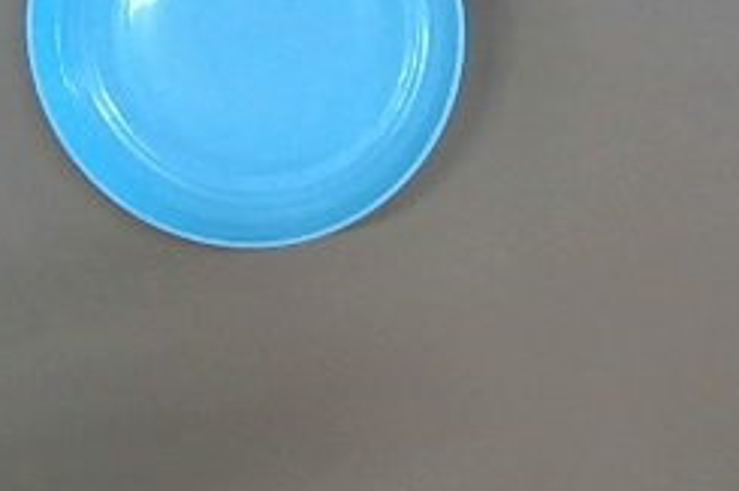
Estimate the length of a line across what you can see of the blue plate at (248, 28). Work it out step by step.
True size ≈ 19.8 cm
Edge pixels: (25, 28), (466, 28)
Apparent size = 466 - 25 = 441 px
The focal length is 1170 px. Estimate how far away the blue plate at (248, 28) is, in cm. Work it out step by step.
Depth = focal length × true size / apparent size = 1170 × 19.8 / 441 = 52.5 cm
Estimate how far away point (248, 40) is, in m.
0.55
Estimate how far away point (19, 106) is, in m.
0.56
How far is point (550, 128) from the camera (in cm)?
55.7
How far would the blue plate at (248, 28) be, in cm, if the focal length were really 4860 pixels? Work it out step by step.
Depth = focal length × true size / apparent size = 4860 × 19.8 / 441 = 218.2 cm
